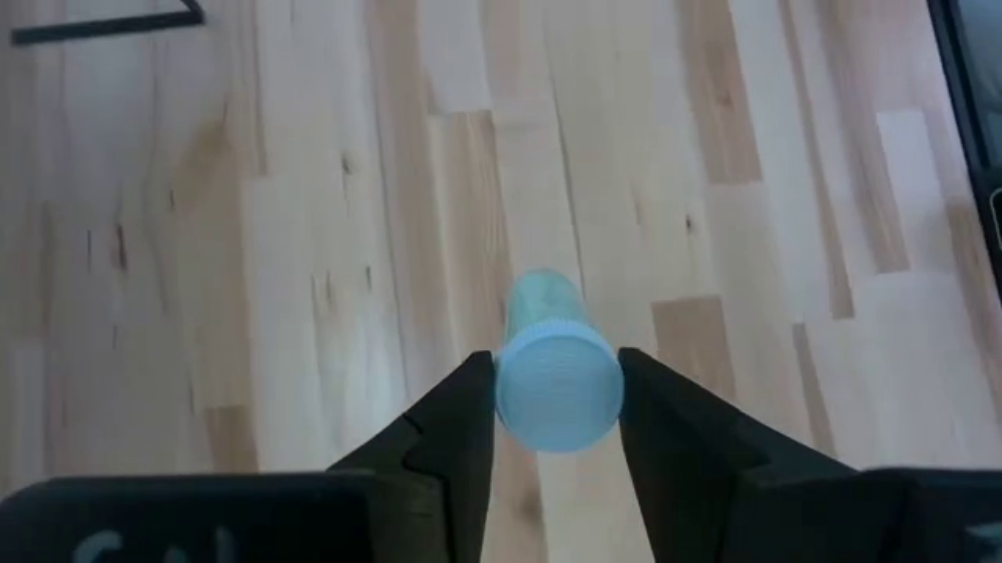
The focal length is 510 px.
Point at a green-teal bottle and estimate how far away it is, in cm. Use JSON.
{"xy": [551, 372], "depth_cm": 9.8}
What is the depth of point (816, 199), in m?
0.34
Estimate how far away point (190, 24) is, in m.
0.35
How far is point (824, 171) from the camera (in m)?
0.34
